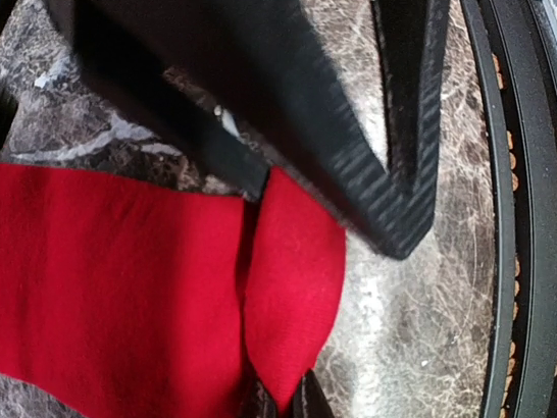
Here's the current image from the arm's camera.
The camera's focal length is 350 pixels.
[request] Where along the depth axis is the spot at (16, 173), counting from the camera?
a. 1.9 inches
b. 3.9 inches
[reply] b
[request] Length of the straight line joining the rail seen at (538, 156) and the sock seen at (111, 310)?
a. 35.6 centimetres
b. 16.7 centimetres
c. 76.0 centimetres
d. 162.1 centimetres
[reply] b
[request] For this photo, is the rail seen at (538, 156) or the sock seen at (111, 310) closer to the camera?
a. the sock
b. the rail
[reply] a
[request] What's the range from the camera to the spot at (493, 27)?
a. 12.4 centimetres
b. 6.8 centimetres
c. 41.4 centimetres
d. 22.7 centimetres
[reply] a
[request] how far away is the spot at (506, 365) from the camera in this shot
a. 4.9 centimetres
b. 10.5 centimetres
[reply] b
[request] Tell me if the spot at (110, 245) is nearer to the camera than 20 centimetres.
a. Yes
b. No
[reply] a
